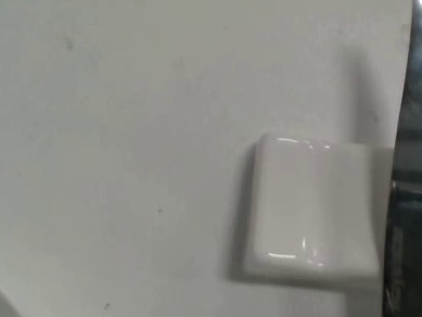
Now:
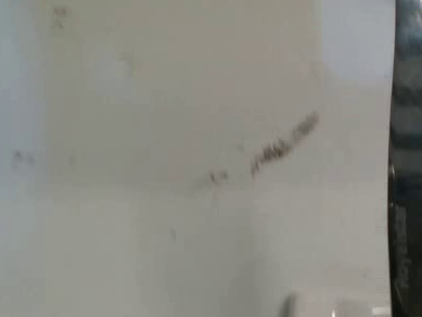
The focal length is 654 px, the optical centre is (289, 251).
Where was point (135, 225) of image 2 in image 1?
[5, 28]
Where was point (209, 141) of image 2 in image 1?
out of view
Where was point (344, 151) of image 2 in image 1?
out of view
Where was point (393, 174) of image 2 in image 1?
moved
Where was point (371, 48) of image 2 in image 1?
out of view
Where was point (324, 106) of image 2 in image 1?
out of view
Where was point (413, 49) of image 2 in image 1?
moved
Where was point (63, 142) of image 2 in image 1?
out of view
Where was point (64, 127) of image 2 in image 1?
out of view
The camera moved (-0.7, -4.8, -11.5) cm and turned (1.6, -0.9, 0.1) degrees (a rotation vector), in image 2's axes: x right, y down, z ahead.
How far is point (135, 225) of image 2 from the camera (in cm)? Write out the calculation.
Match in image 1: (5, 28)
Lens distortion: too large to triangulate
Depth ≈ 31.3 cm
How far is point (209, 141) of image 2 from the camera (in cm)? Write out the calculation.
Match in image 1: out of view, so can't triangulate
Depth ≈ 32.2 cm
